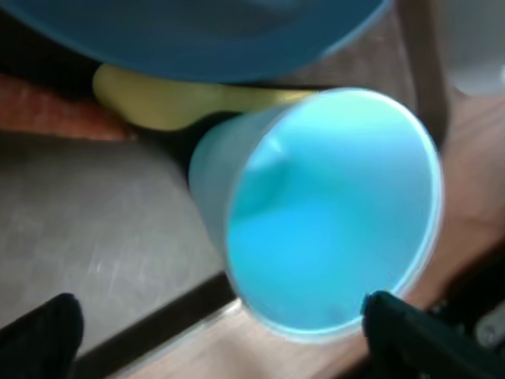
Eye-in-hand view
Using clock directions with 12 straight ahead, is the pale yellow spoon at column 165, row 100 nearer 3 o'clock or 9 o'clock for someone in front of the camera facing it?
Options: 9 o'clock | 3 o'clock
3 o'clock
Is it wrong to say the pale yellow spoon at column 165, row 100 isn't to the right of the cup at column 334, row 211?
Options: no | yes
no
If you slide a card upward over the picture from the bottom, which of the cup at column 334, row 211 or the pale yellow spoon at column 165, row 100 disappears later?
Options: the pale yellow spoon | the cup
the pale yellow spoon
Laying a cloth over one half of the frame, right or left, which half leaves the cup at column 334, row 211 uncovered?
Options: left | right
left
